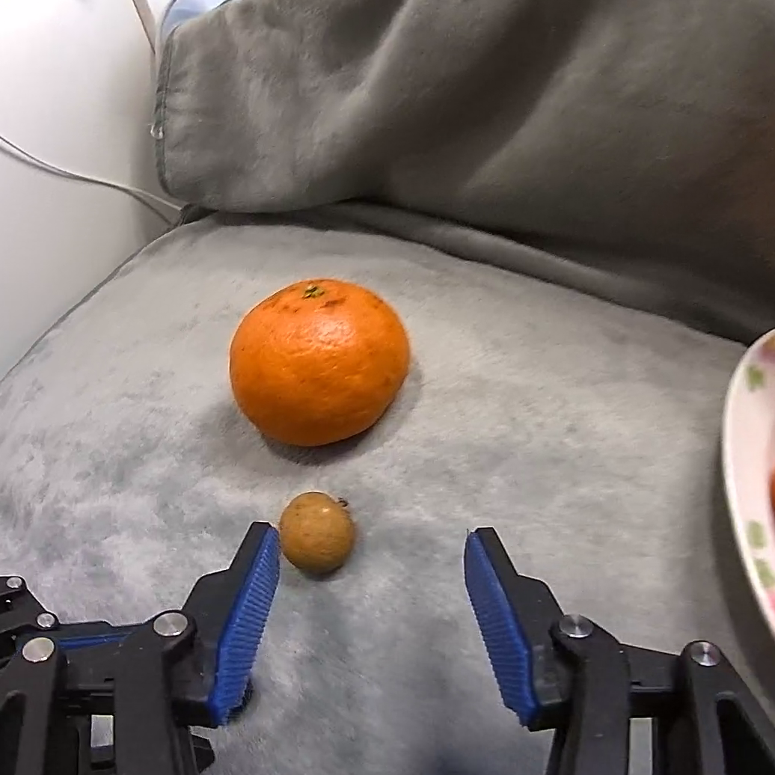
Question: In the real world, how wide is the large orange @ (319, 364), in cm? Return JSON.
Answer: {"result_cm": 7}

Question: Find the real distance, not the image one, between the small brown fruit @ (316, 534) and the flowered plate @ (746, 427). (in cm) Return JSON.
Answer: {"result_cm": 16}

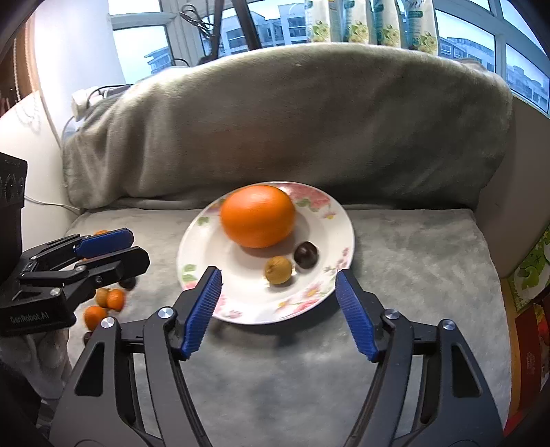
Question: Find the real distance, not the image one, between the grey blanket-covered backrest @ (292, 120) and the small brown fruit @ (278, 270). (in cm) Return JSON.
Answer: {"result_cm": 15}

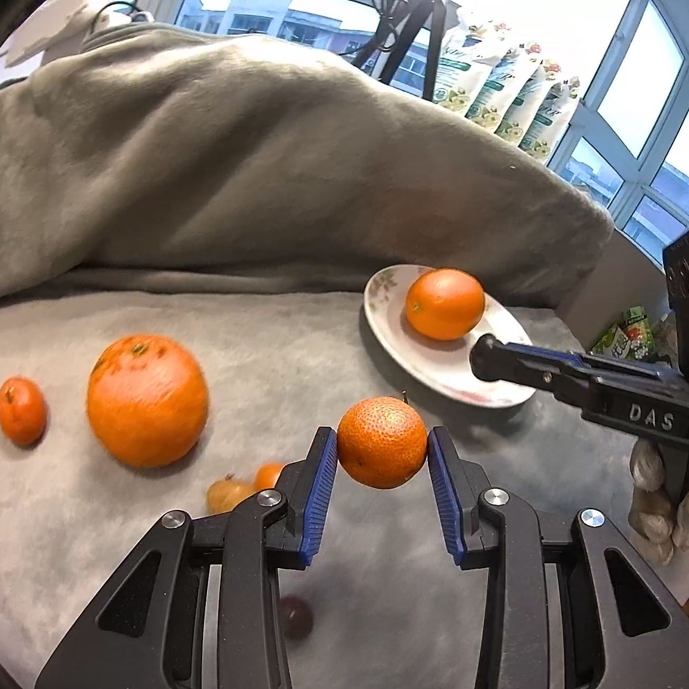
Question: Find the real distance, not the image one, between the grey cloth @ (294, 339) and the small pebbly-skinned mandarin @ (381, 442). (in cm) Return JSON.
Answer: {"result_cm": 16}

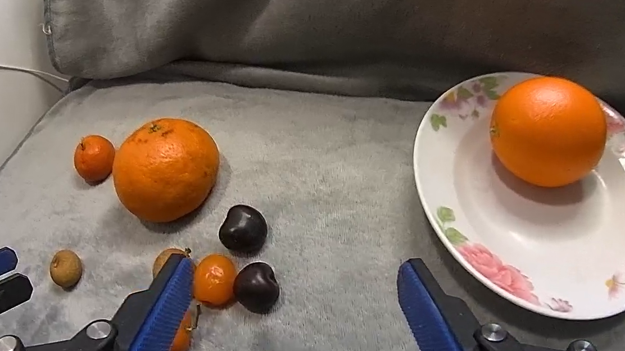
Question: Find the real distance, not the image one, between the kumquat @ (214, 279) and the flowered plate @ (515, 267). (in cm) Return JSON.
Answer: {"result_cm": 15}

